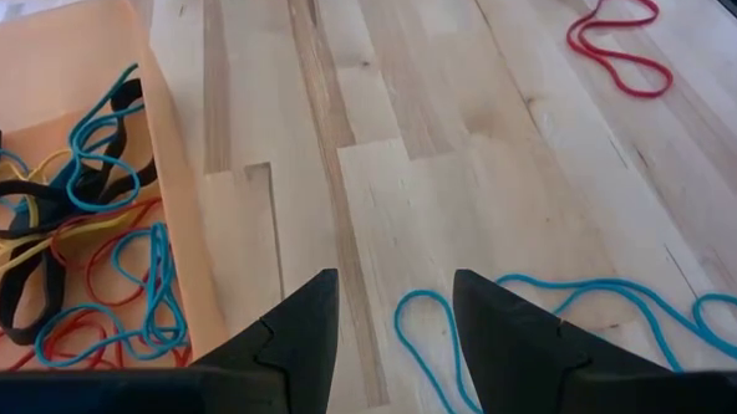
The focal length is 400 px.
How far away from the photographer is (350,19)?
0.330 m

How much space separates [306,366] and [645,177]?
0.255m

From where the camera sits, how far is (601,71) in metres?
0.289

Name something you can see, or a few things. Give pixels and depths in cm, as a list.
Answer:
- bin [65,202]: 22.3 cm

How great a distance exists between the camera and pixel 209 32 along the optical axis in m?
0.328

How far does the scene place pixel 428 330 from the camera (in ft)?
0.668

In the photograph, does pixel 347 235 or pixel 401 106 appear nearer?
pixel 347 235

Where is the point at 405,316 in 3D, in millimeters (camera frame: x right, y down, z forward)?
(19, 57, 207)

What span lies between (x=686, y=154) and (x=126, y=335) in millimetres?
339

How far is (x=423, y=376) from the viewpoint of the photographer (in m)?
0.193

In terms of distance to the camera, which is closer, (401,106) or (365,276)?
(365,276)

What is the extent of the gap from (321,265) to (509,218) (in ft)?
0.364

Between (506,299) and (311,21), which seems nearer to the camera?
(506,299)

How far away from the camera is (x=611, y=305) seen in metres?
0.207

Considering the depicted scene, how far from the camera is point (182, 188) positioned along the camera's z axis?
9.08 inches

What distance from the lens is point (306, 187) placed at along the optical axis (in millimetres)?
250

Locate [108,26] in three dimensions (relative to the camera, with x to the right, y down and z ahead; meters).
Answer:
(-0.170, -0.118, 0.261)

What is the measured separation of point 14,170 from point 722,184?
44.4cm
